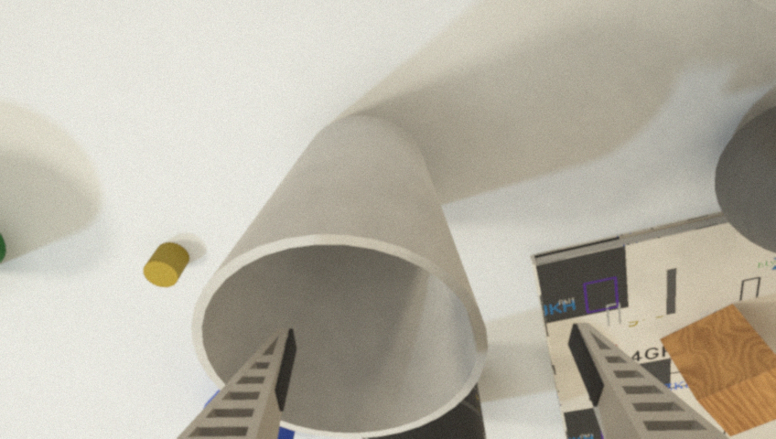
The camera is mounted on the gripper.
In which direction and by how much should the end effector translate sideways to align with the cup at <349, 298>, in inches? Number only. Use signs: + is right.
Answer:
-1.2
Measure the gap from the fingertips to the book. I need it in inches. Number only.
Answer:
7.1
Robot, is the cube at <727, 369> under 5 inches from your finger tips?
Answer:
no
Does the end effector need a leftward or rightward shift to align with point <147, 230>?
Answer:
left
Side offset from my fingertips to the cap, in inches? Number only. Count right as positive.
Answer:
-5.1
